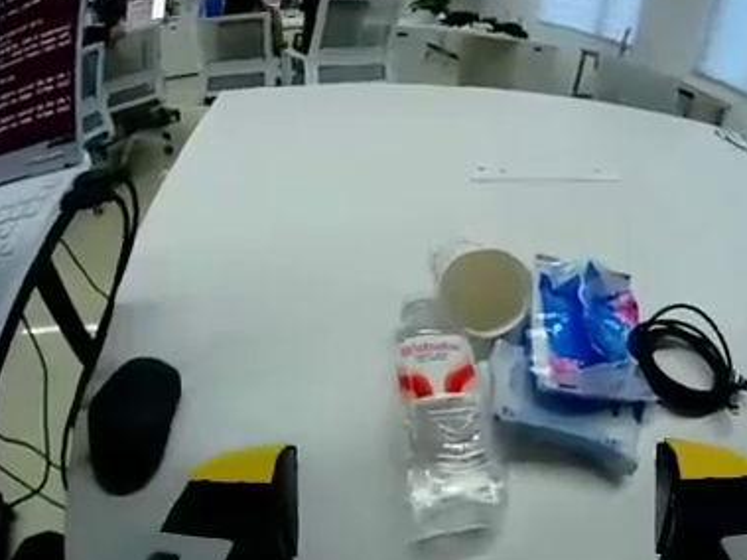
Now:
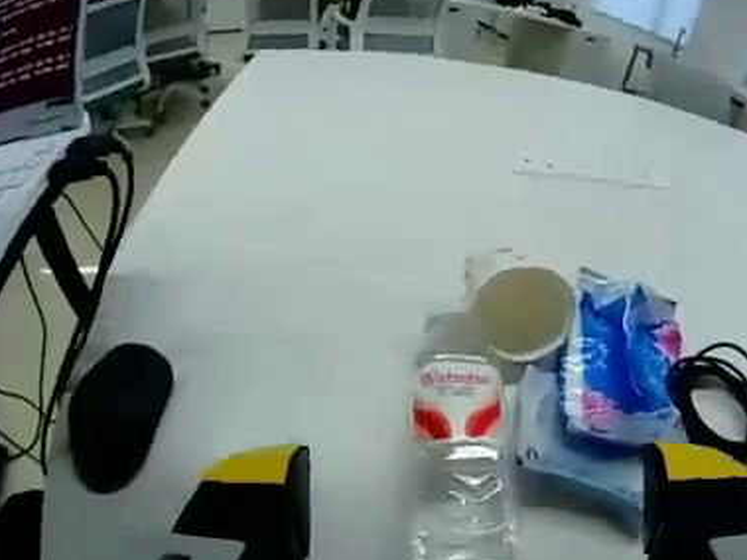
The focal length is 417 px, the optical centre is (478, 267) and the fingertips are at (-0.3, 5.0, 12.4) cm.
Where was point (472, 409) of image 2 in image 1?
[447, 369]
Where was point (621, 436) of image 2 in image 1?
[589, 391]
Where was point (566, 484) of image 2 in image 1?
[541, 433]
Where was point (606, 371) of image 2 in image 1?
[568, 339]
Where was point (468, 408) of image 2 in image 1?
[444, 369]
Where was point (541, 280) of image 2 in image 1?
[498, 262]
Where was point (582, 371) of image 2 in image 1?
[546, 339]
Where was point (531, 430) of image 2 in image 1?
[505, 394]
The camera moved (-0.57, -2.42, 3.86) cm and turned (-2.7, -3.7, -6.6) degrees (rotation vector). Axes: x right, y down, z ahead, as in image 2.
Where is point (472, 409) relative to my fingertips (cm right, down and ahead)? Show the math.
Same point in image 1: (447, 369)
Lens distortion: small
With the camera's turn undone = (447, 369) rotated by (2.7, 3.7, 6.6) degrees = (464, 345)
Shift in y = 345 - 409 = -64 px
Pixels from centre = 345 - 267 = 78 px
Depth = (focal length * move down - pixels from centre * move ahead) / shift = (417 * (-2.42) - 78 * 3.86) / (-64) = (-1009.14 - 301.08) / (-64) = -1310.22 / (-64) = 20.5 cm
Right of the camera ~ -0.3 cm
Down from the camera ~ 7.3 cm
From the fingertips = (right, down, depth) - fingertips = (-0.3, 7.3, 20.5) - (-0.3, 5.0, 12.4) = (0.0, 2.3, 8.1) cm
Is that point where the fingertips would close? no
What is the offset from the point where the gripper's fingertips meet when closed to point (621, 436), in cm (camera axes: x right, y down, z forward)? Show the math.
Same point in image 1: (589, 391)
Lens distortion: too large to triangulate
Depth ~ 23.5 cm
Right of the camera ~ 9.0 cm
Down from the camera ~ 10.6 cm
From the fingertips = (right, down, depth) - fingertips = (9.0, 10.6, 23.5) - (-0.3, 5.0, 12.4) = (9.3, 5.6, 11.1) cm
Is that point where the fingertips would close? no
